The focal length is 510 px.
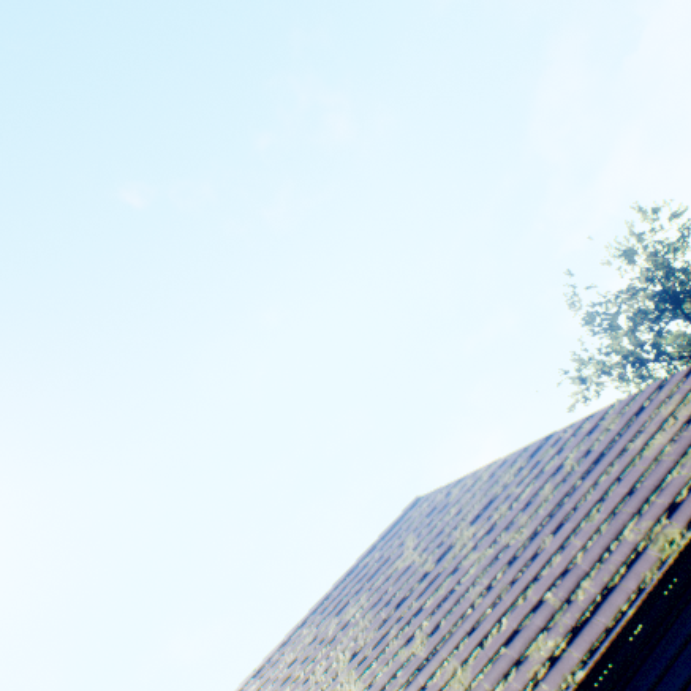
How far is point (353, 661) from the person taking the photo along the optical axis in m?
8.18

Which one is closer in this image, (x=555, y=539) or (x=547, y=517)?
(x=555, y=539)

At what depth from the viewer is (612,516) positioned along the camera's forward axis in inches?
248

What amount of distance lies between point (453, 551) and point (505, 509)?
1.11m

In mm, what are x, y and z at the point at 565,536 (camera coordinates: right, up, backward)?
(2816, -2443, -6684)

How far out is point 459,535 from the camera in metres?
8.85

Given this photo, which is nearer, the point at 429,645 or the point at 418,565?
the point at 429,645

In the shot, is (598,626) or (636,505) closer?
(598,626)

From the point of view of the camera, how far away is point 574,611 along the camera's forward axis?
5.58 m

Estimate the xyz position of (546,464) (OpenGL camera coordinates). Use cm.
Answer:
(331, -195, -854)

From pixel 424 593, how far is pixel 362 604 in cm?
183

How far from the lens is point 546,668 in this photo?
17.3ft

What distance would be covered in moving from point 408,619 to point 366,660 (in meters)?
0.89

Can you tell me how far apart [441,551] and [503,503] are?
1355 millimetres

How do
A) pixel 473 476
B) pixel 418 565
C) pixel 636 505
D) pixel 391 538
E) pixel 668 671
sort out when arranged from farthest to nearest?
pixel 391 538 > pixel 473 476 > pixel 418 565 > pixel 636 505 > pixel 668 671

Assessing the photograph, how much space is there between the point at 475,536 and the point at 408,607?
153cm

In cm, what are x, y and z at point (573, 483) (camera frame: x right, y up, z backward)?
(329, -198, -751)

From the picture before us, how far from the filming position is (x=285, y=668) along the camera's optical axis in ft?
32.4

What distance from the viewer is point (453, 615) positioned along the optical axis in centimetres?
716

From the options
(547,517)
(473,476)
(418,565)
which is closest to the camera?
(547,517)

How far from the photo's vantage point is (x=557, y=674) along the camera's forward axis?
5.12m

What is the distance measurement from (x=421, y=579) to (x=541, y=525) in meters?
2.43

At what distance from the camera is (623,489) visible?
655 cm
